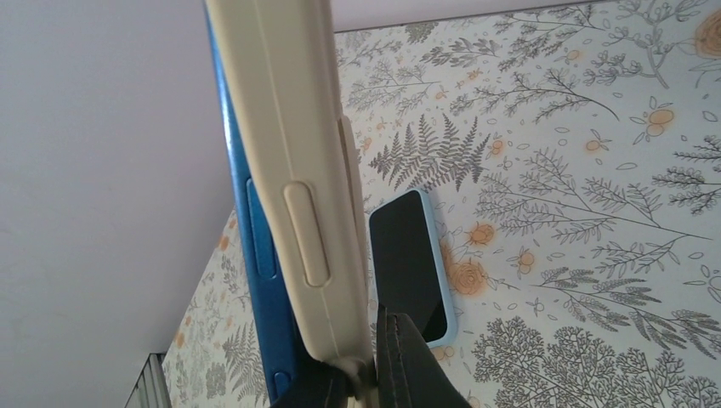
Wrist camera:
Of the surface at column 454, row 53 and the surface at column 178, row 331, which has the smaller depth?
1) the surface at column 454, row 53
2) the surface at column 178, row 331
Answer: 1)
Report the depth value at the surface at column 173, row 104.
1) 638 mm
2) 2621 mm
3) 1636 mm
4) 1022 mm
Answer: 1)
Given the surface at column 489, row 337 and the surface at column 246, row 222, return the one closer to the camera.
1) the surface at column 489, row 337
2) the surface at column 246, row 222
Answer: 2)
How far into the scene is the surface at column 452, row 19, counting from the camera?
1) 622 mm
2) 429 mm
3) 901 mm
4) 296 mm
Answer: 2)
